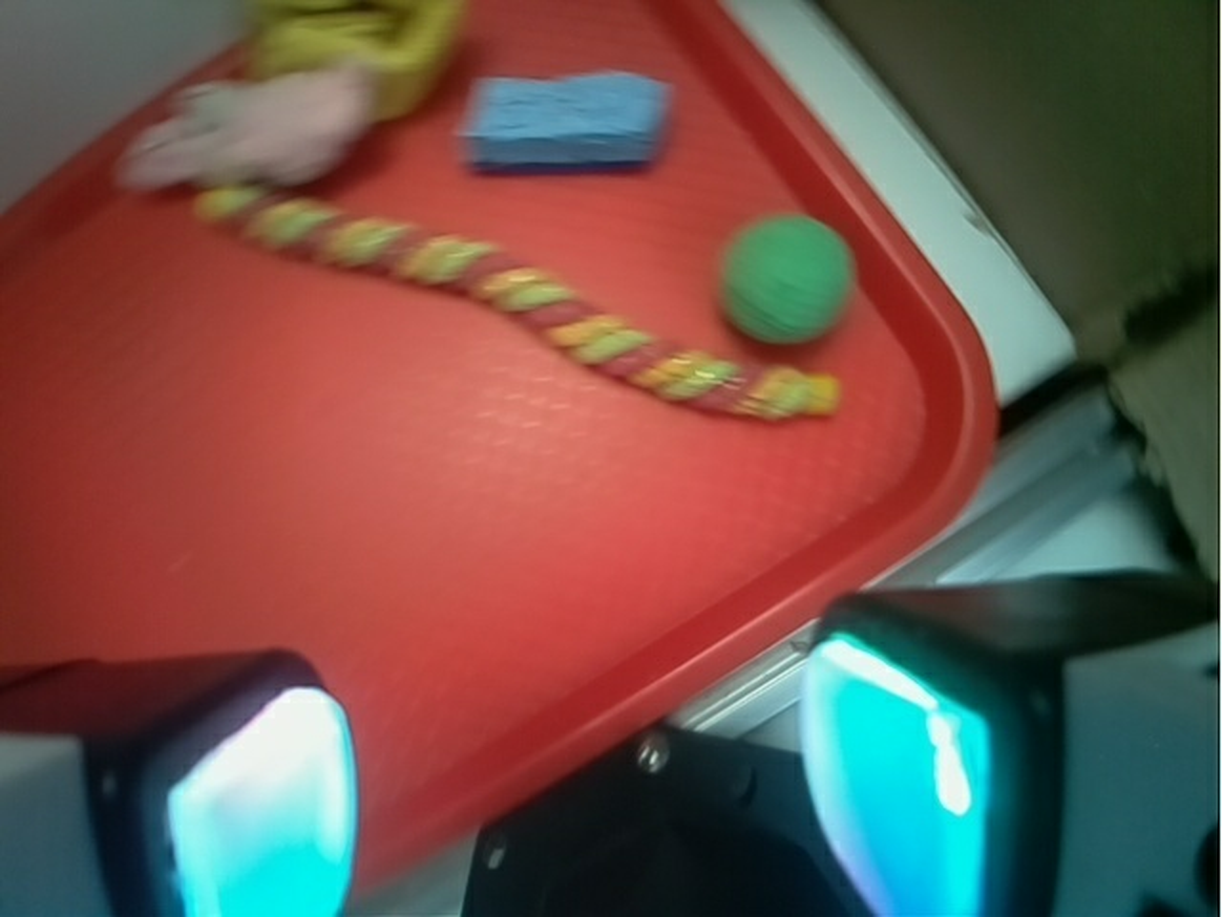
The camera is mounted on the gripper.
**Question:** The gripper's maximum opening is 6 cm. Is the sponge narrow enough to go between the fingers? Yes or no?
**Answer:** yes

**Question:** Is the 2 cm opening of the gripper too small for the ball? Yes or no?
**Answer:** yes

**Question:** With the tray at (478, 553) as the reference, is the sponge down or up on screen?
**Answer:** up

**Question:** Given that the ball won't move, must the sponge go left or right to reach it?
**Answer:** right

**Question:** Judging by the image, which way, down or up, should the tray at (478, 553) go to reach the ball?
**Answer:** up

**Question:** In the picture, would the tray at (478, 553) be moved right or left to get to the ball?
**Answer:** right

